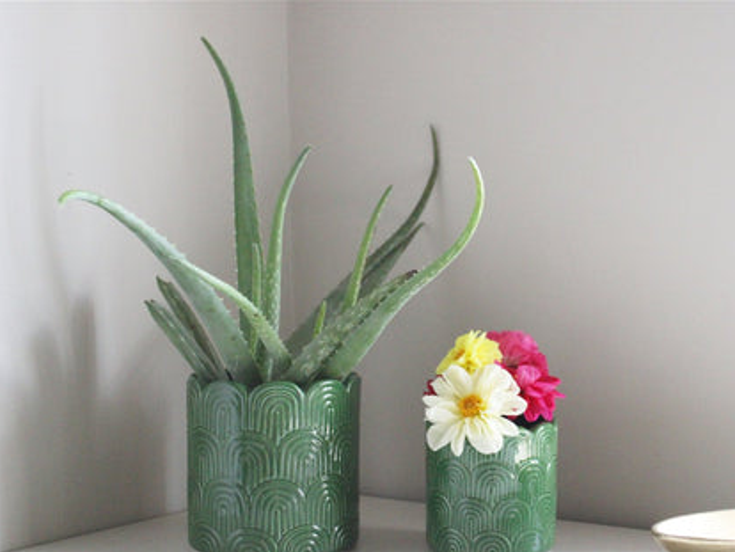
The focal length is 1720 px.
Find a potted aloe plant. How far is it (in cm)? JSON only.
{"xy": [274, 377], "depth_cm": 125.4}
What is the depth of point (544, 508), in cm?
124.3
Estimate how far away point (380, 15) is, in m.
1.477
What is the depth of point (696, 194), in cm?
130.2
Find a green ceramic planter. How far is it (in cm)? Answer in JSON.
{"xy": [272, 469], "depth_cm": 123.5}
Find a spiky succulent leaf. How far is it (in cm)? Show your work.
Pixel: (242, 190)
Endpoints: (203, 38), (249, 332)
Size in the image = √((249 − 203)² + (332 − 38)²) = 298 px
Actual size ≈ 22.7 cm
Depth = focal length × actual size / size in the image = 1720 × 22.7 / 298 = 131.0 cm
